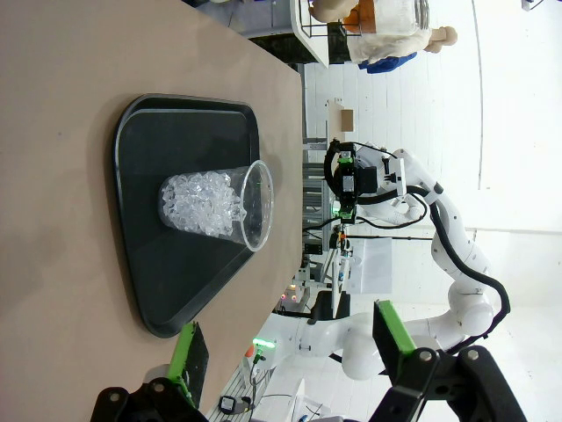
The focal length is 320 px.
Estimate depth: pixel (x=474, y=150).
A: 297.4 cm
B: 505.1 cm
A: 297.4 cm

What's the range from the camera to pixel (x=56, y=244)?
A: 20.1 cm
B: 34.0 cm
A: 20.1 cm

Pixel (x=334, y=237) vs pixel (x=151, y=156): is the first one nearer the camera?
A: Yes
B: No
B: No

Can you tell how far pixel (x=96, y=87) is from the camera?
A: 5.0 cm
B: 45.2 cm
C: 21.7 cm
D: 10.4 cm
C: 21.7 cm

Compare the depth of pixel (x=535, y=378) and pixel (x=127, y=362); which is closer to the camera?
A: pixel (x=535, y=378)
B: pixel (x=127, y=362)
B: pixel (x=127, y=362)

